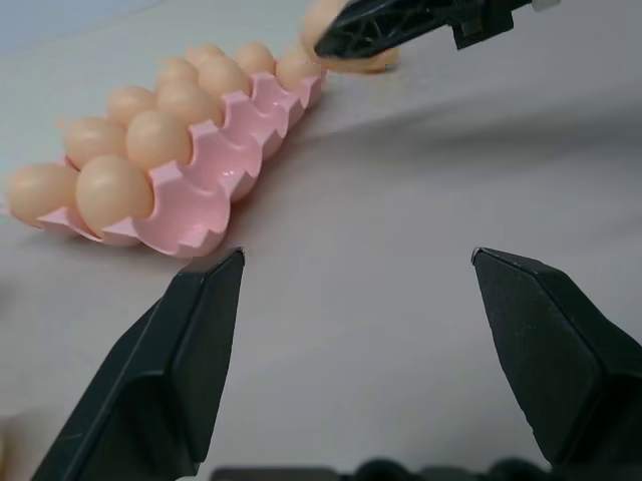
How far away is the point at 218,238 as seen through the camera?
210mm

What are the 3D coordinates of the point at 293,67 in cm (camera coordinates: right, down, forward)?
(-2.2, -13.7, 30.8)

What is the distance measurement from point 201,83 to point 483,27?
0.653 feet

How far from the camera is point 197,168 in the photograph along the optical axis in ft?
0.800

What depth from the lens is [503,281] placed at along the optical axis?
89mm

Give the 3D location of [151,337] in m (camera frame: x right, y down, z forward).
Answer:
(-0.027, 0.015, 0.064)

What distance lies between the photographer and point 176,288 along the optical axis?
7.4cm

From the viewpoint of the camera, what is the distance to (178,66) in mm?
308

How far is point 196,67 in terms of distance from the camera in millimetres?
321

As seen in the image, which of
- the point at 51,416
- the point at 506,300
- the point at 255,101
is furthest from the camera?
the point at 255,101

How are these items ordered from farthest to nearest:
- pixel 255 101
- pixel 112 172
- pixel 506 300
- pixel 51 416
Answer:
1. pixel 255 101
2. pixel 112 172
3. pixel 51 416
4. pixel 506 300

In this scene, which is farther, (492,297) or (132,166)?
(132,166)

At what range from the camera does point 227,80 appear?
0.291 metres

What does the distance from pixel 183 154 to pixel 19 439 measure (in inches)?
6.38

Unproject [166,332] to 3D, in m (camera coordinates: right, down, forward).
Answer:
(-0.025, 0.015, 0.064)

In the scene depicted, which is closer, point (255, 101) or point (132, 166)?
point (132, 166)

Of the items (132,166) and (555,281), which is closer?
(555,281)

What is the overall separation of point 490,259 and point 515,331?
0.019 meters

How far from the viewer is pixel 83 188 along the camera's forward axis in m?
0.208

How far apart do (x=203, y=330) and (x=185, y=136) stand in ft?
0.675

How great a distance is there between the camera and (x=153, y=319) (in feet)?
0.219

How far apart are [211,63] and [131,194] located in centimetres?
14.2
